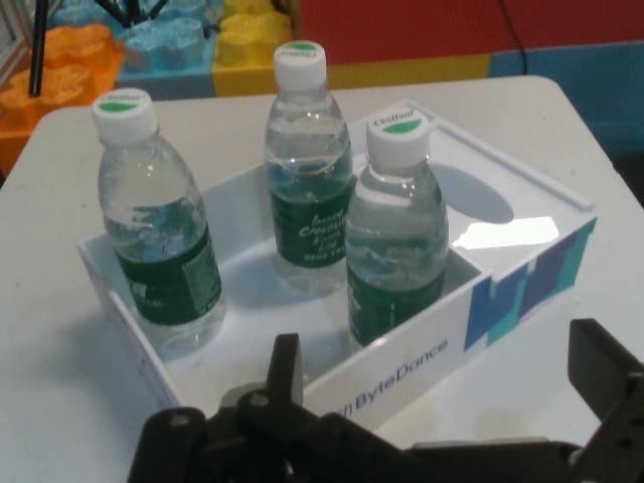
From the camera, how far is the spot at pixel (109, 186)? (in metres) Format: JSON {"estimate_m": 0.345}
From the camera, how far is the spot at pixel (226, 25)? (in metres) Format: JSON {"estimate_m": 0.997}
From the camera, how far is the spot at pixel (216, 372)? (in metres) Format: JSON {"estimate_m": 0.419}
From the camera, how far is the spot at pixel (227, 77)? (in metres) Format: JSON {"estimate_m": 0.953}
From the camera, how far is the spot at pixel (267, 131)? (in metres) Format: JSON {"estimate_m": 0.399}
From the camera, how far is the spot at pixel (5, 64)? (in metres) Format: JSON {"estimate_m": 0.921}
